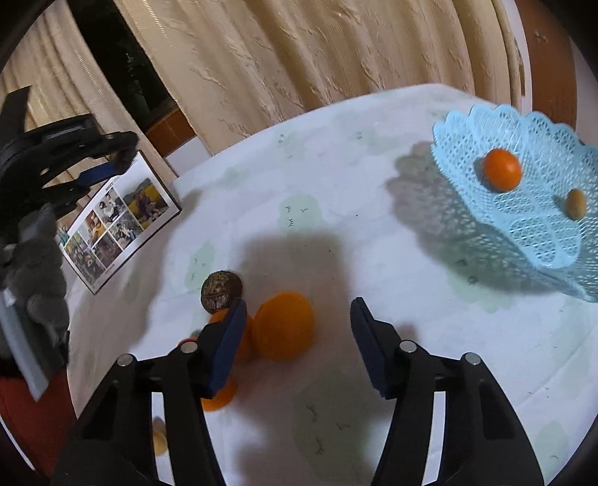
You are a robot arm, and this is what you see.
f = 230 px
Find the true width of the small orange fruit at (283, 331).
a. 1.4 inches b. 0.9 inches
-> a
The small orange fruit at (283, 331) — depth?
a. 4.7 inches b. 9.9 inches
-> a
